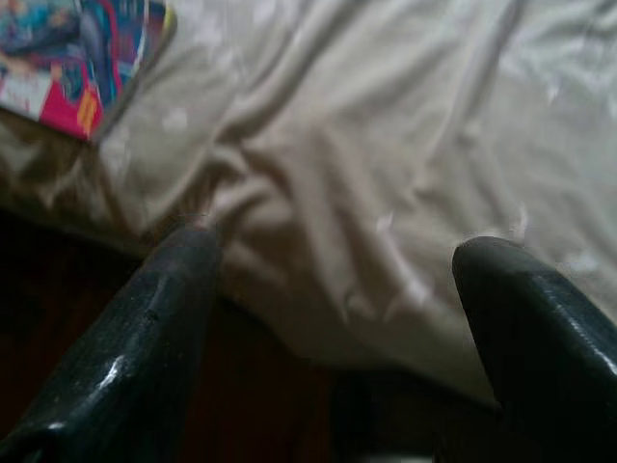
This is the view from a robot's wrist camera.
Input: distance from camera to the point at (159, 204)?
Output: Estimated at 12.6 in.
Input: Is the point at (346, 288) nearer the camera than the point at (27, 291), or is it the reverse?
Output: Going with the point at (346, 288).
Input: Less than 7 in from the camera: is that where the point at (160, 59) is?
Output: no
